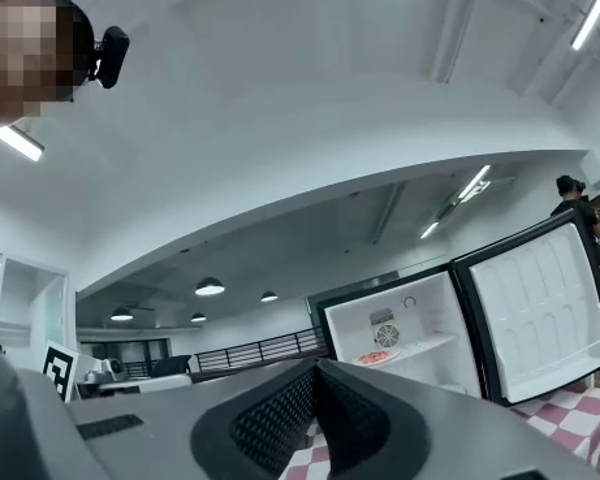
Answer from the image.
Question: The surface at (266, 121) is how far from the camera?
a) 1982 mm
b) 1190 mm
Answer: a

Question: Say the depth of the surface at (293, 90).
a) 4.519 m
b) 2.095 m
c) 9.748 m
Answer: b

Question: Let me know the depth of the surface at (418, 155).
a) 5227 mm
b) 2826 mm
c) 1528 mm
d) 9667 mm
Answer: c

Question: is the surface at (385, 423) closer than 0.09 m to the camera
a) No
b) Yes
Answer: b

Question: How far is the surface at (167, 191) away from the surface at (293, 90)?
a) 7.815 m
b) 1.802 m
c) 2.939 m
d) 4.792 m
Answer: b

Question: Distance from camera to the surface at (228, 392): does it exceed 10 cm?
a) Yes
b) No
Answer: b

